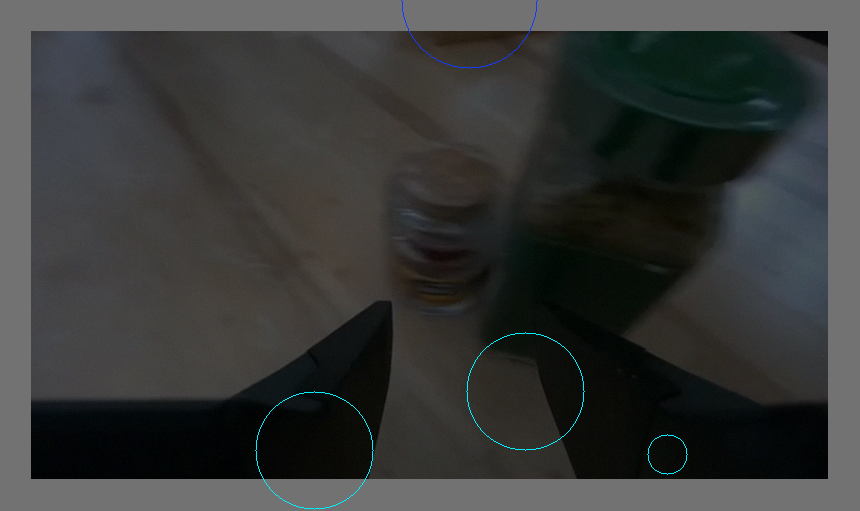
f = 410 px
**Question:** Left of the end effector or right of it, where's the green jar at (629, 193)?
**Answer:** right

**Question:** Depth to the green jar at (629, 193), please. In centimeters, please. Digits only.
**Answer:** 8.4

